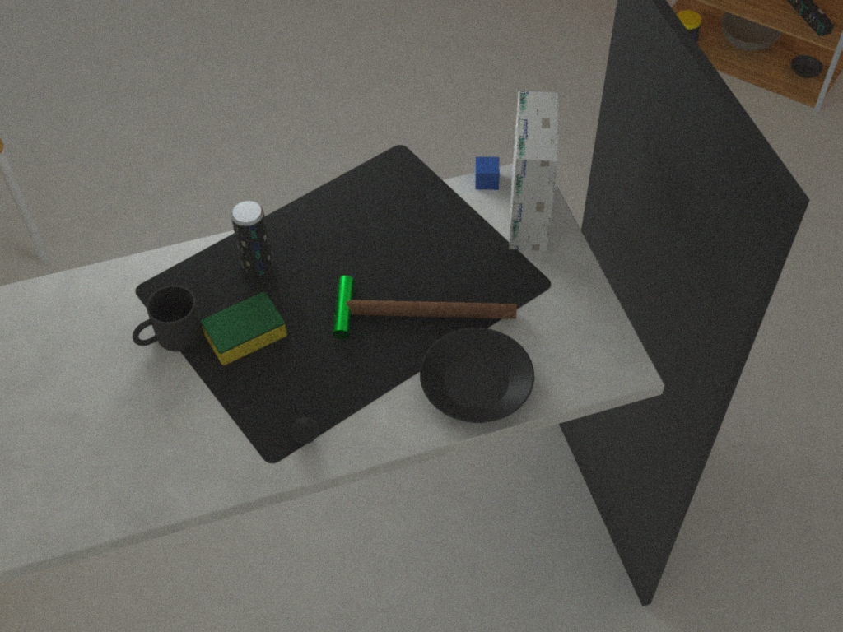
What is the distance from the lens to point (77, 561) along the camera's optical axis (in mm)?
2560

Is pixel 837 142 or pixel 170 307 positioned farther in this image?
pixel 837 142

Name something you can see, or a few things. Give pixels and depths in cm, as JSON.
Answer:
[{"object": "block", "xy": [486, 174], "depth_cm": 192.8}, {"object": "box", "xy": [533, 169], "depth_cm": 172.0}]

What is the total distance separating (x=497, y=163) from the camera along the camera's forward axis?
1.942 m

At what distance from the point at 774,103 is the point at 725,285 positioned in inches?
78.82

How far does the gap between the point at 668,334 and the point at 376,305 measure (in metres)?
0.531

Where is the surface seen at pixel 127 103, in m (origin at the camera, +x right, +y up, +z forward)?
(-0.932, 0.674, 3.495)

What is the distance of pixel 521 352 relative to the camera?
1.722m

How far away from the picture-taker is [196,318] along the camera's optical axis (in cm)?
173.2

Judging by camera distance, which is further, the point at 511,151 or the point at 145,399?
the point at 511,151

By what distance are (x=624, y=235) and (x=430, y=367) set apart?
1.705 ft

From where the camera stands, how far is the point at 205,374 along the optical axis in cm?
173.1

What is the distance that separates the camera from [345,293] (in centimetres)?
179.0

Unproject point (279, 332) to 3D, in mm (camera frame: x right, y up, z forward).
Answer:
(-226, -27, 1754)

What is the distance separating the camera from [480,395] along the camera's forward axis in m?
1.696

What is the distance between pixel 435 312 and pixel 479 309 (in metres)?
0.070

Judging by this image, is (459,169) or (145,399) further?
(459,169)

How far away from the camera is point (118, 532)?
157.0 cm
